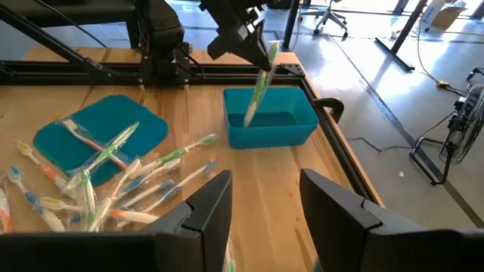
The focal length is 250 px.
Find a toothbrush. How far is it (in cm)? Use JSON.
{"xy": [13, 174], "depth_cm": 39.5}
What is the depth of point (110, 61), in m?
0.657
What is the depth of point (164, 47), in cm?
56.2
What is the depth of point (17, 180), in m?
0.391
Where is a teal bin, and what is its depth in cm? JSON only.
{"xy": [281, 105], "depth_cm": 59.3}
